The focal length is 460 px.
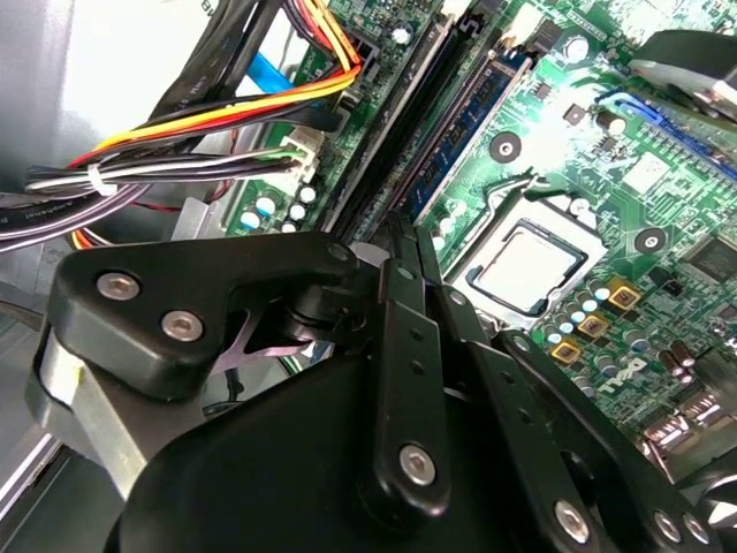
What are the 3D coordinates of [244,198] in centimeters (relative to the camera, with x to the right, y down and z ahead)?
(-5.1, -3.1, 19.2)

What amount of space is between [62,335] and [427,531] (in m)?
0.063

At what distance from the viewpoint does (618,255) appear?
0.192 m

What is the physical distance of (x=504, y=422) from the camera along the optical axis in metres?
0.082

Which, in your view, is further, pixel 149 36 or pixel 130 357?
pixel 149 36

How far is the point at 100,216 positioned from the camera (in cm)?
14.3

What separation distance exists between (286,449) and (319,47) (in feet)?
0.352

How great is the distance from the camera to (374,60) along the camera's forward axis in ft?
0.460

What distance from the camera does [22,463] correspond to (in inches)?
6.60

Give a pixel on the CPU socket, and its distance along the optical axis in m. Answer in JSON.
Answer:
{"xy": [530, 265], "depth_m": 0.192}

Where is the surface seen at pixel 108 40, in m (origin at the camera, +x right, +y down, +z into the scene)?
(-0.103, -0.092, 0.179)

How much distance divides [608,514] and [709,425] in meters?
0.190

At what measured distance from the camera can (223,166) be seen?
13.7 centimetres

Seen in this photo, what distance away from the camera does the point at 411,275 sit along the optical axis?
0.405 feet

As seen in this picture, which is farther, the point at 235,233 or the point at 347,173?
the point at 235,233

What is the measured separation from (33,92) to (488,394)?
21.9 cm

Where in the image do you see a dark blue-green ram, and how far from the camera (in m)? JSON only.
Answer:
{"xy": [473, 120], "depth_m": 0.164}

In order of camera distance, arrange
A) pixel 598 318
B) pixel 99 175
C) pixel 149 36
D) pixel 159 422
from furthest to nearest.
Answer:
pixel 598 318
pixel 149 36
pixel 99 175
pixel 159 422

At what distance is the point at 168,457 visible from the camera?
2.27 inches
